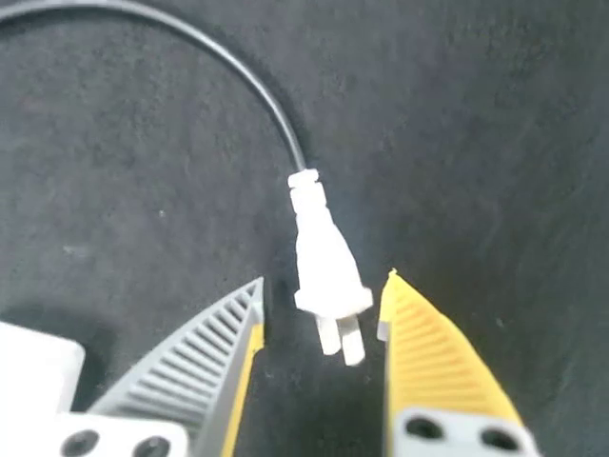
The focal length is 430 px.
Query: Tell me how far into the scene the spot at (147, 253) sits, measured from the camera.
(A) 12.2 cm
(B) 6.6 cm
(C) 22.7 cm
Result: A
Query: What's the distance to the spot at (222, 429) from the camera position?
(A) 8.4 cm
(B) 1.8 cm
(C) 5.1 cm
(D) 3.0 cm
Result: A
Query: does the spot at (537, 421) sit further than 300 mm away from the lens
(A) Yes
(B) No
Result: B
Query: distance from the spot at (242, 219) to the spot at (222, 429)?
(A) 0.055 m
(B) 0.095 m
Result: A
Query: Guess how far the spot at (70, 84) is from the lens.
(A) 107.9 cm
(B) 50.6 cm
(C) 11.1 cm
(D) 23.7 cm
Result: C
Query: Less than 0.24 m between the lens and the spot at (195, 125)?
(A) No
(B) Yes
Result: B
